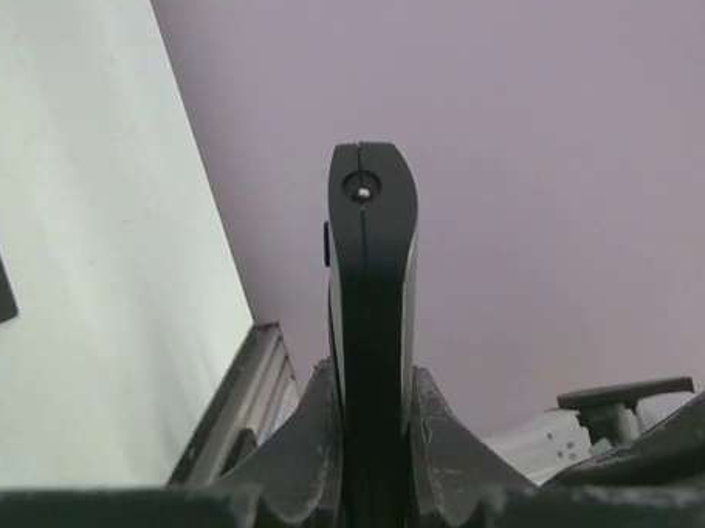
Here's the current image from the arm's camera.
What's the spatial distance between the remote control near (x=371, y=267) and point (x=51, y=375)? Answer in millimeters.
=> My estimate is 309 mm.
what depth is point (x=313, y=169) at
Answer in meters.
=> About 0.718 m.
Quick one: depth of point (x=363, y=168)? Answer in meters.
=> Its depth is about 0.091 m.
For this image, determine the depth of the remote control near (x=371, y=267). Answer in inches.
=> Looks like 3.4 in.
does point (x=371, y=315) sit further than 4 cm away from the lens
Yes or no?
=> Yes.
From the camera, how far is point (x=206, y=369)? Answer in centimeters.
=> Depth: 55.6 cm.
